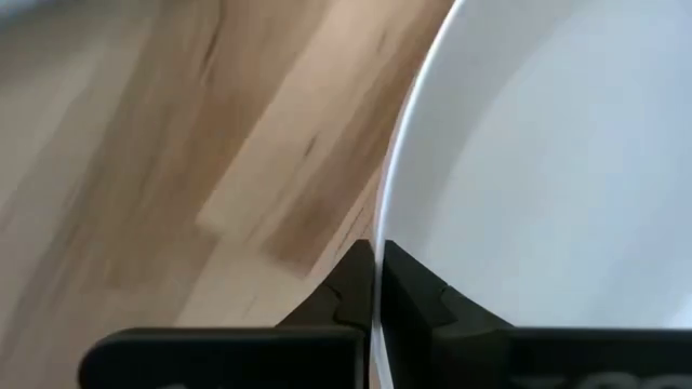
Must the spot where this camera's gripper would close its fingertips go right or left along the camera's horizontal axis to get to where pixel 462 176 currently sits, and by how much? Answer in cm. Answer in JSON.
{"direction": "right", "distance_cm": 3.3}

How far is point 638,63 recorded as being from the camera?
5.51 inches

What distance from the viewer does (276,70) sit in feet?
0.38

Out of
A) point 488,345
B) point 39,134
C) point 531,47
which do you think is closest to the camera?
point 488,345

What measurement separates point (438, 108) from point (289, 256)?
0.246 ft

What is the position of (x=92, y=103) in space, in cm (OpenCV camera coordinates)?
(-7.4, -2.7, 10.0)

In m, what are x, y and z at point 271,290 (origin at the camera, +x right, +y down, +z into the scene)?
(-0.028, 0.034, 0.129)

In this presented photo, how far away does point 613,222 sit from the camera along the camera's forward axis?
156 mm

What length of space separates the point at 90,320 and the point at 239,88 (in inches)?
3.48

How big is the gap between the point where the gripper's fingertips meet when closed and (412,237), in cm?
2.2

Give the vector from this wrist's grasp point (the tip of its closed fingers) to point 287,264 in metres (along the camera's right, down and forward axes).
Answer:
(-0.033, 0.005, 0.020)

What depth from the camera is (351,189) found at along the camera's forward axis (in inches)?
5.18

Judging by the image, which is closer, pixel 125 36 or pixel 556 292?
pixel 125 36

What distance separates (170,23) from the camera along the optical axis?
10.2 cm

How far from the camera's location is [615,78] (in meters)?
0.14

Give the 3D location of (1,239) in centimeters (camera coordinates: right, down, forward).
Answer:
(-9.9, 1.2, 9.9)

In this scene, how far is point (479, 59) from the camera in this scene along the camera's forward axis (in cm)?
12.4

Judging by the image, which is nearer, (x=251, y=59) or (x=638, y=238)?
(x=251, y=59)

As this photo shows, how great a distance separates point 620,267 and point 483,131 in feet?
0.33

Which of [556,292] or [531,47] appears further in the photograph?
[556,292]

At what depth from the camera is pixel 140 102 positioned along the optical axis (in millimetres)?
104

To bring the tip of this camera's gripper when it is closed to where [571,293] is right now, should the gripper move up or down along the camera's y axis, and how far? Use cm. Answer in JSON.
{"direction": "down", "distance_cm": 2.4}

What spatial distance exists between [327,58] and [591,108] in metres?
0.11

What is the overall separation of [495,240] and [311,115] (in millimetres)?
89

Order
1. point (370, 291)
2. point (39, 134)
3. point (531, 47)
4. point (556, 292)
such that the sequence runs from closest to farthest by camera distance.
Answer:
point (370, 291), point (39, 134), point (531, 47), point (556, 292)

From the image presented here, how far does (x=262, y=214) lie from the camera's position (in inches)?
4.82

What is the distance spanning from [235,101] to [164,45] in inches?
0.97
